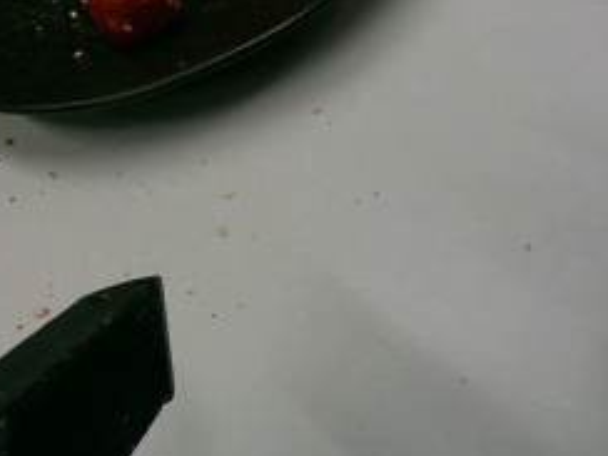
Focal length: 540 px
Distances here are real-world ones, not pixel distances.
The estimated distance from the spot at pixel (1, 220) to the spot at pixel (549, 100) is 177 mm.
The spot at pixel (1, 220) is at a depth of 191 mm.
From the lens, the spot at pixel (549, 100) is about 149 mm away.
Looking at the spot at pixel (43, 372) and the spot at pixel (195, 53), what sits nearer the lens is the spot at pixel (43, 372).
